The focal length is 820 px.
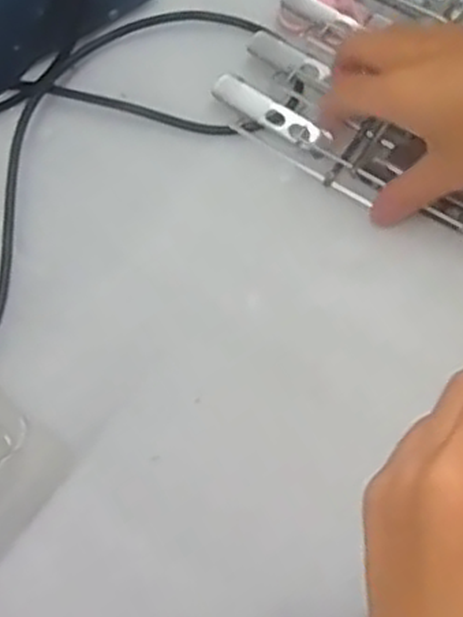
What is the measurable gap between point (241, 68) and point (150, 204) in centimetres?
10.0

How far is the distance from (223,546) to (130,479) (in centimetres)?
5.5

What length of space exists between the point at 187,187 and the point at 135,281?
0.064 metres

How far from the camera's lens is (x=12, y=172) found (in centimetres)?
47.7

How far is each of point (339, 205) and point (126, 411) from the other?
15.9cm

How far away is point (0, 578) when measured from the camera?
38.7 cm

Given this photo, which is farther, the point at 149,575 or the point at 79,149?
the point at 79,149

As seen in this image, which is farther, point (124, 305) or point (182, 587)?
point (124, 305)

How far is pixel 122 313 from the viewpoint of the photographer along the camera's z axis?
44.4 cm

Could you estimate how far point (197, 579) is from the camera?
1.300 ft

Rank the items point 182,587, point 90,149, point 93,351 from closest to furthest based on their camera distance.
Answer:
point 182,587
point 93,351
point 90,149

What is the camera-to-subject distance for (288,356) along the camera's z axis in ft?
1.411

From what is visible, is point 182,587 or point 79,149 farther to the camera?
point 79,149

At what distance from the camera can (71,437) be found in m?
0.416

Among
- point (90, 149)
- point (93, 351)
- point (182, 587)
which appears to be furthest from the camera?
point (90, 149)

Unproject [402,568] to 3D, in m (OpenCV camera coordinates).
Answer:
(0.048, 0.073, 0.241)

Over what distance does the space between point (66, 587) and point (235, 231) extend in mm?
198

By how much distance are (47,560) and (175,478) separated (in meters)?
0.069

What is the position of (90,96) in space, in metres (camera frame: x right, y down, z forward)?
(-0.086, -0.130, 0.491)

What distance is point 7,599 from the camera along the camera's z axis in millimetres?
382

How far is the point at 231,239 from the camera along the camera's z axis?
45.6 centimetres

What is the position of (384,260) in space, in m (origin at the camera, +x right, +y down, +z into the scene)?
(0.082, -0.027, 0.437)

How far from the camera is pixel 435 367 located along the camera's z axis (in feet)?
1.361
